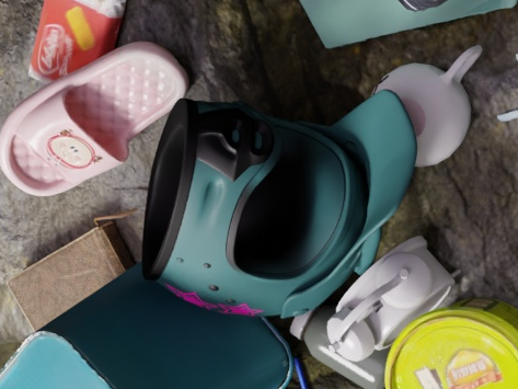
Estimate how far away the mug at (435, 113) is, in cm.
88.2
